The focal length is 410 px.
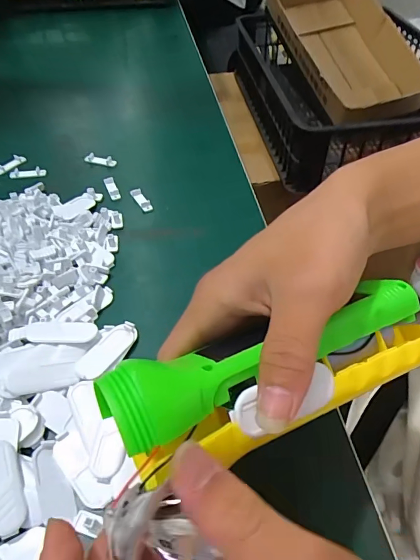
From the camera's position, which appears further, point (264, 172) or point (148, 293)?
point (264, 172)

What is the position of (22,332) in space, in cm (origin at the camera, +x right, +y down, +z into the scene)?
(-13.4, 3.8, 29.3)

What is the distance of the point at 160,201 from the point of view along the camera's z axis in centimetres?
40.9

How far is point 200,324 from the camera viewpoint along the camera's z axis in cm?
18.7

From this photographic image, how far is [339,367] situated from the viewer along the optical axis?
192 millimetres

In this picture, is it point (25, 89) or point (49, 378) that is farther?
point (25, 89)

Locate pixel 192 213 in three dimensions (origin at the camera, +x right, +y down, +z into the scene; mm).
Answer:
(-18, -66, 406)

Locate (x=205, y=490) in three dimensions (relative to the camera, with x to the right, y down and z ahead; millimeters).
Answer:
(-1, 61, 118)

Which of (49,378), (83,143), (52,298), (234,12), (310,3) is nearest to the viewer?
(49,378)

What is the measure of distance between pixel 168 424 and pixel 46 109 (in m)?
0.521

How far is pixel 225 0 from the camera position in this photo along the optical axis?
54.69 inches

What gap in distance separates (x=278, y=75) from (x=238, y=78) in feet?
0.354

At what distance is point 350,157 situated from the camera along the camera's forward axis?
87.0 cm

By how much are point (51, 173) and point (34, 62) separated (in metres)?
0.326

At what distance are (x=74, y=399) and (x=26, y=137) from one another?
35.4 cm

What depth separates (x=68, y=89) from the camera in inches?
22.88

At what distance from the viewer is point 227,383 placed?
0.533ft

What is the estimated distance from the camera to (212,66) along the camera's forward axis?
150.2 centimetres

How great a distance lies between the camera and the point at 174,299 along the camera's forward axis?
32.9cm

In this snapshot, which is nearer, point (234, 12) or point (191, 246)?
point (191, 246)

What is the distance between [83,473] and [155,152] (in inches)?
14.16

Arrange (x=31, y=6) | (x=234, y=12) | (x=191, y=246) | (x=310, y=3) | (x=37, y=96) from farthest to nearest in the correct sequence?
(x=234, y=12) → (x=310, y=3) → (x=31, y=6) → (x=37, y=96) → (x=191, y=246)

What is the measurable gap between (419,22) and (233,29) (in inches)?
24.13
